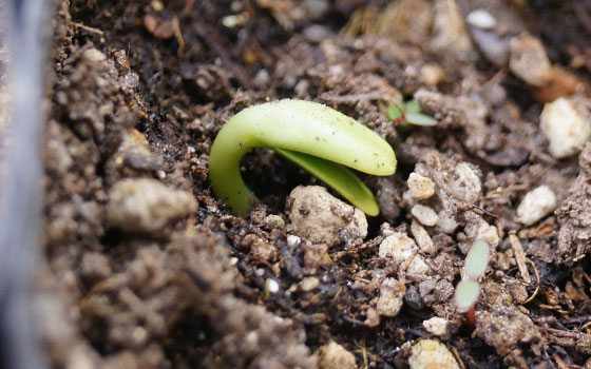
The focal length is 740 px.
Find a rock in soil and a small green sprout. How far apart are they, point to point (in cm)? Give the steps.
Rock in soil: at (147, 206), depth ≈ 8.5 cm
Small green sprout: at (302, 148), depth ≈ 10.3 cm
Gap in the image plane ≈ 1.9 cm
Depth gap = 10.3 - 8.5 = 1.8 cm
Straight-line distance = √(gap in the image plane² + depth gap²) = √(1.9² + 1.8²) = 2.6 cm
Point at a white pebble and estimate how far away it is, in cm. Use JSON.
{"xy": [323, 216], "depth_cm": 10.7}
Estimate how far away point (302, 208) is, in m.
0.11
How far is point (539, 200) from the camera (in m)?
0.12
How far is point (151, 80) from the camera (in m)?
0.12
